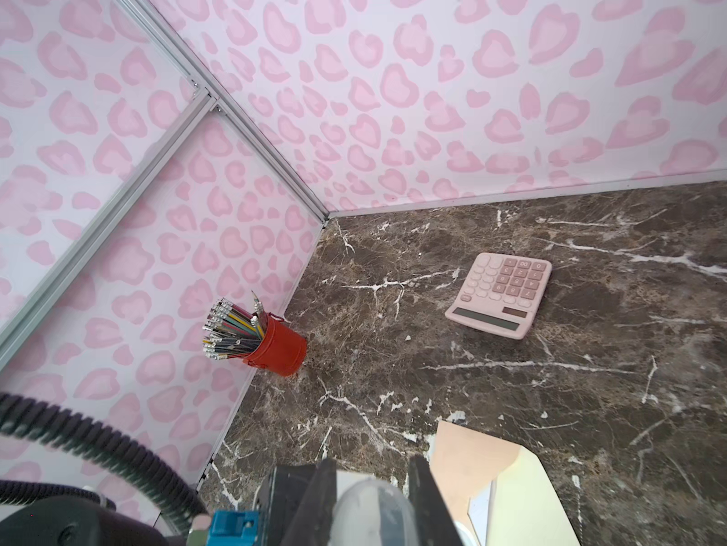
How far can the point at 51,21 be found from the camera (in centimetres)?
51.4

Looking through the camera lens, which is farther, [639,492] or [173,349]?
[173,349]

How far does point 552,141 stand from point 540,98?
0.248ft

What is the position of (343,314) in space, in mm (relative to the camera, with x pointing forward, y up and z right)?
(666, -85, -42)

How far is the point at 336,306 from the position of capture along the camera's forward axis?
0.692m

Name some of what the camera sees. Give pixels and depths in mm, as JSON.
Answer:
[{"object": "pink calculator", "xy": [501, 292], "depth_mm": 472}, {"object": "pale rounded cap", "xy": [374, 511], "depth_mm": 82}]

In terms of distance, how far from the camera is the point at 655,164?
46.0cm

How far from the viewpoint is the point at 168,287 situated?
0.661 metres

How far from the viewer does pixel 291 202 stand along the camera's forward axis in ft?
2.898

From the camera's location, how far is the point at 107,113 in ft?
1.877

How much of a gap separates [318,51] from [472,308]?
489 mm

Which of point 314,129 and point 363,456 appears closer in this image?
point 363,456

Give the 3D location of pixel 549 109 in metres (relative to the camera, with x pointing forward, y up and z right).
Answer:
(0.460, 0.232, 0.284)

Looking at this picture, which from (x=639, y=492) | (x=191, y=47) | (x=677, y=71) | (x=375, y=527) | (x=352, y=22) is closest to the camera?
(x=375, y=527)

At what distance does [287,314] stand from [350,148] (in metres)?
0.403

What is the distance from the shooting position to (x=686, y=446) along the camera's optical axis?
12.03 inches

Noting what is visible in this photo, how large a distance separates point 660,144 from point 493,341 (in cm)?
35.9

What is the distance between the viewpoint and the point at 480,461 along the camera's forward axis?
1.288 feet
